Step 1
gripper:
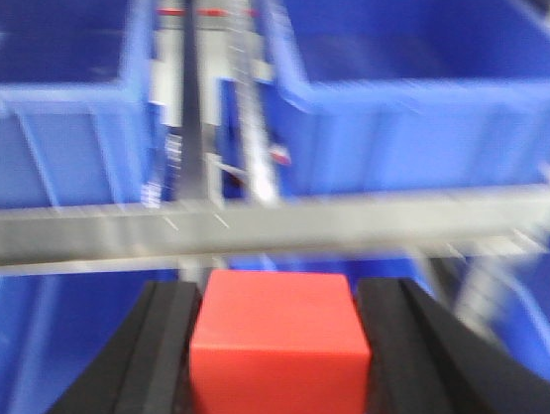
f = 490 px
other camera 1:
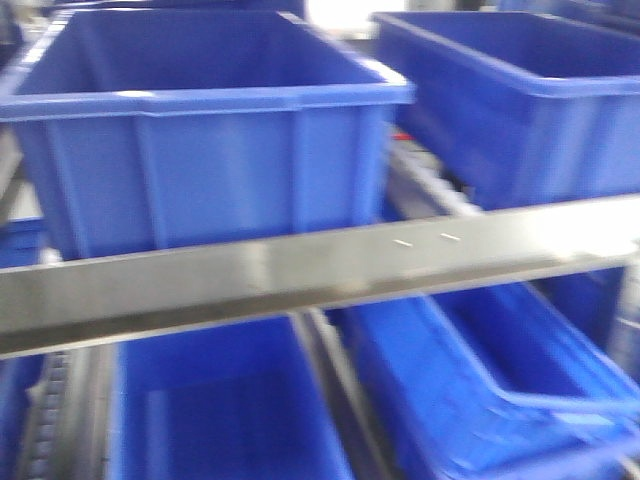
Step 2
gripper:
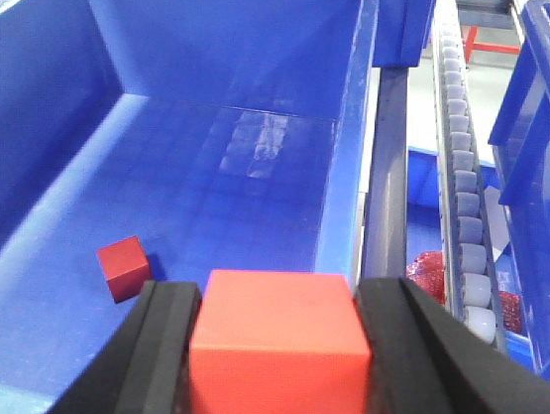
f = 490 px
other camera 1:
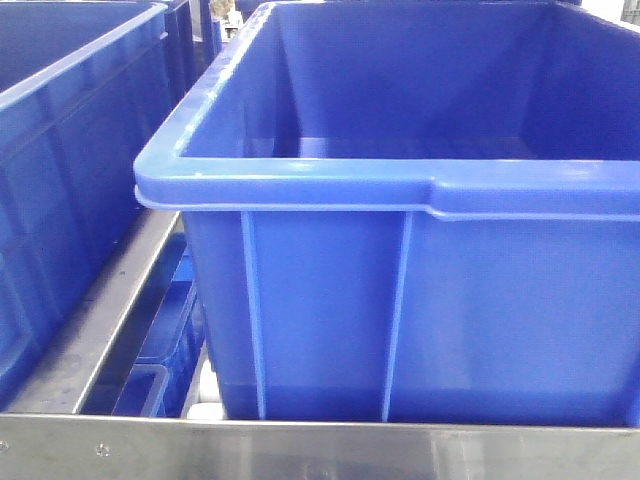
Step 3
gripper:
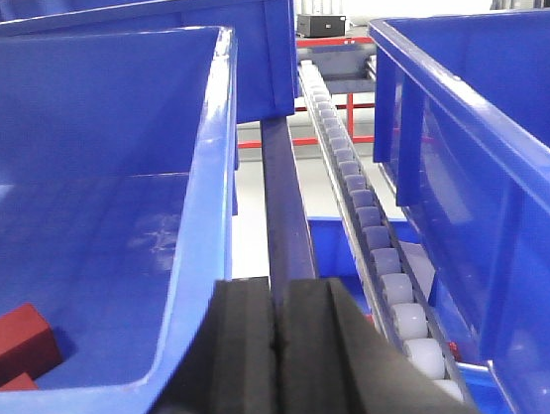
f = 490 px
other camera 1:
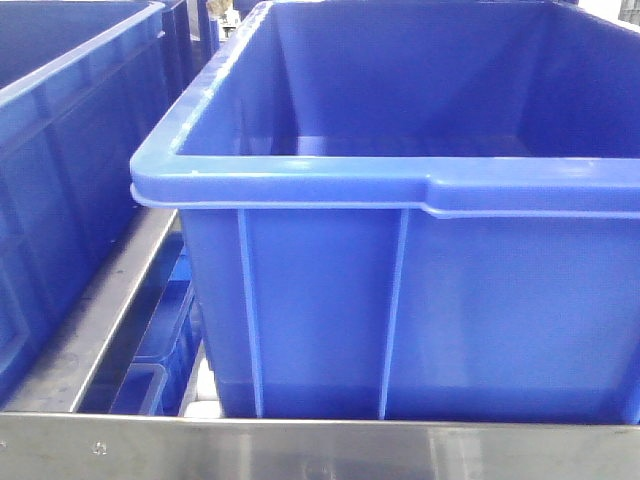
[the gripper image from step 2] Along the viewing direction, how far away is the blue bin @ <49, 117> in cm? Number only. 53.2
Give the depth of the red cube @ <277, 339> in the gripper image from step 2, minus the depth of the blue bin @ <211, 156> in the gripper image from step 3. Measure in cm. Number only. -15.7
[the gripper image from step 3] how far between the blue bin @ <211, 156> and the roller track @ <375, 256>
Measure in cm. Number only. 25.6
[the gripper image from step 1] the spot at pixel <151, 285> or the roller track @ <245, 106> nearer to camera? spot at pixel <151, 285>
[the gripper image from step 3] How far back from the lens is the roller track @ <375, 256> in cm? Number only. 45.9
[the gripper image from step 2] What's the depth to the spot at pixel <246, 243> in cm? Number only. 47.2
